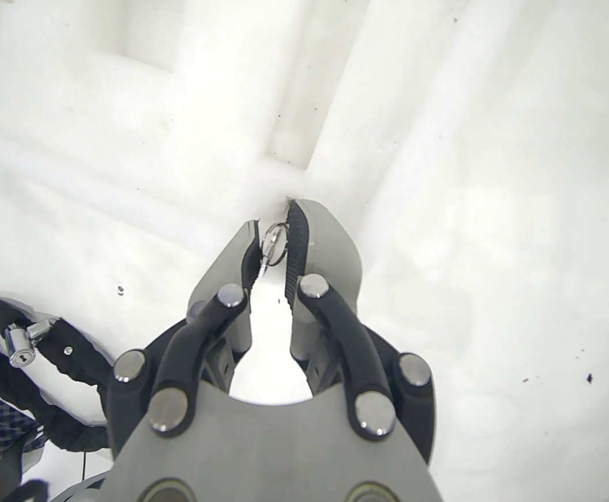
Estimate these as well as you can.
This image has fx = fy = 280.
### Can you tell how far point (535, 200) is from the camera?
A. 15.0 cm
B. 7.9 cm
A. 15.0 cm

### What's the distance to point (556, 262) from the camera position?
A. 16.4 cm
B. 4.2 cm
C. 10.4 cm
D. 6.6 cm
A. 16.4 cm

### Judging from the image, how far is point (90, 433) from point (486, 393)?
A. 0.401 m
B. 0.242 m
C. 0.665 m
A. 0.401 m

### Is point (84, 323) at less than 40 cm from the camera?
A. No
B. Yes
B. Yes

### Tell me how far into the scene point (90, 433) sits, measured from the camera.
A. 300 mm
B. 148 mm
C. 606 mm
A. 300 mm

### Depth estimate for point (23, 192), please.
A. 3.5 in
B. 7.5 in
B. 7.5 in

